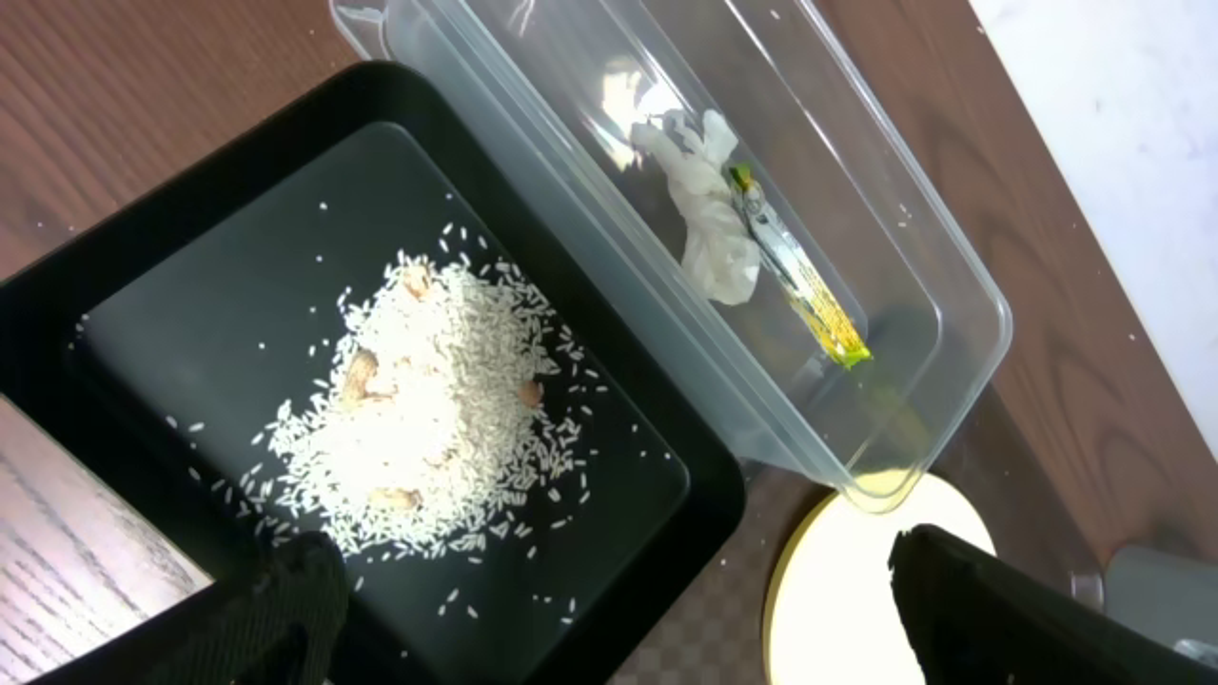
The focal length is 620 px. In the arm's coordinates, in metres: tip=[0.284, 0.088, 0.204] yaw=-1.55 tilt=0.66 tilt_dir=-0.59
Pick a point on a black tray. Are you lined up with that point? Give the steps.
Black tray: at (196, 278)
Where the gripper would land if lowered straight down: (425, 443)
Gap right in the image ≈ -0.096 m
Gap up in the image ≈ 0.071 m
Image right, in the arm's axes = (cos(yaw), sin(yaw)) = (cos(-1.55), sin(-1.55)) = (0.021, -1.000)
Image up, in the arm's axes = (-sin(yaw), cos(yaw)) = (1.000, 0.021)
Move = gap right × image right + gap up × image up = -0.096 × (0.021, -1.000) + 0.071 × (1.000, 0.021) = (0.069, 0.097) m
Goal = tip + move = (0.284, 0.088) + (0.069, 0.097) = (0.353, 0.185) m
Distance to move = √(0.069² + 0.097²) = 0.119 m
Lined up (within 0.02 m)? 0.119 ≥ 0.02, so no
